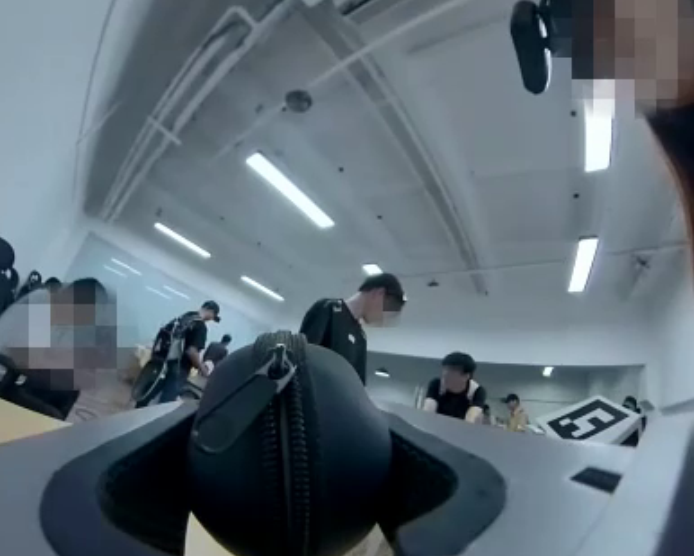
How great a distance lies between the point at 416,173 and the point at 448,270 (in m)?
2.302

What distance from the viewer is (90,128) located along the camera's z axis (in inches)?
54.29

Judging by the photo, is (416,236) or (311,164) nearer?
(311,164)

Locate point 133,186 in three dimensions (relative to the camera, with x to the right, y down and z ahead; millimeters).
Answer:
(-2862, -1292, 2872)

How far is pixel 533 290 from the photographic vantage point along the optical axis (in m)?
4.772

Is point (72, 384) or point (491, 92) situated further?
point (491, 92)

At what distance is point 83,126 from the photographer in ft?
3.975

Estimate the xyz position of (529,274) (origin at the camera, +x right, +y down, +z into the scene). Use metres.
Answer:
(3.080, -0.046, 4.388)

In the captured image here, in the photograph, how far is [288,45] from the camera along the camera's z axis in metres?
1.956

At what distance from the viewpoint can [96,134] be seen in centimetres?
159.6

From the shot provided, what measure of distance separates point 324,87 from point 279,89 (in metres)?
0.473

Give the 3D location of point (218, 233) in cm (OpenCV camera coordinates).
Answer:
(-268.9, -96.8, 526.2)

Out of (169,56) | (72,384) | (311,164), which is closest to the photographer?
(72,384)

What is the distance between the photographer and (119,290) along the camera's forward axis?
3.998m

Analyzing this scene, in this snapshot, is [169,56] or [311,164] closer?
[169,56]

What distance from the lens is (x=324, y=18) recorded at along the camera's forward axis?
1490mm

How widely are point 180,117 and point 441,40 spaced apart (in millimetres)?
2239

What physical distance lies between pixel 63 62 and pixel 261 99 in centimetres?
223.0

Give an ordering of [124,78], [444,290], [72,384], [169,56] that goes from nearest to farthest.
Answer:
[72,384], [124,78], [169,56], [444,290]

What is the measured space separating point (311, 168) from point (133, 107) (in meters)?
2.315

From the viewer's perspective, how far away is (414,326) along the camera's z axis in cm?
581.8

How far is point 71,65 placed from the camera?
23.53 inches

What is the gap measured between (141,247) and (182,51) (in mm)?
4163
